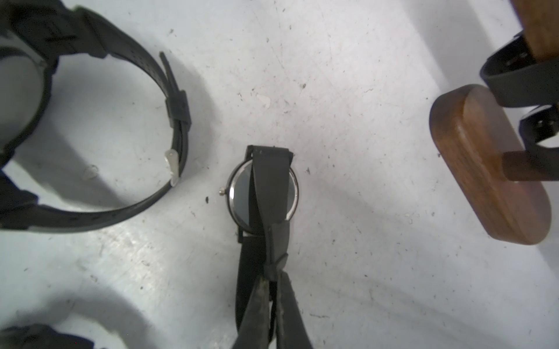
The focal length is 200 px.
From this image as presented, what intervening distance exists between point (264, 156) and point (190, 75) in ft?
0.18

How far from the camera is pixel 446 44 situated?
15.5cm

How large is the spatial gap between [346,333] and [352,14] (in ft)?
0.63

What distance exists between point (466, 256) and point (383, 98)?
132 millimetres

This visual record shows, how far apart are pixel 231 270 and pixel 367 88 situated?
0.445 feet

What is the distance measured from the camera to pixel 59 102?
8.5 cm

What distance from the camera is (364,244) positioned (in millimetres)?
126

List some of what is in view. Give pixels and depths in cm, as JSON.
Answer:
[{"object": "stand", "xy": [484, 163], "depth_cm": 13.7}, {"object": "watch", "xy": [262, 193], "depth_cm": 9.2}]

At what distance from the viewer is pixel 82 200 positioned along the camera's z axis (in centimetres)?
8.6

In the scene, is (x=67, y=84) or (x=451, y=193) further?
(x=451, y=193)

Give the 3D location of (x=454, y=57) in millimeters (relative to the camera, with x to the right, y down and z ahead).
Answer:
(147, -87, 157)

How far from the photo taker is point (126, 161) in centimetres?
9.1

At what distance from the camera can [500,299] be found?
0.527 ft

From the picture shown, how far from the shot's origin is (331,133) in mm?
123

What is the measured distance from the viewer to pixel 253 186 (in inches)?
3.85

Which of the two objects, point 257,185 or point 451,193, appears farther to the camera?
point 451,193

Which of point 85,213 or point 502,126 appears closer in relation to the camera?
point 85,213

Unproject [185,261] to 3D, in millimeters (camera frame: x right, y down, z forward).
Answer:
(-42, 40, 97)
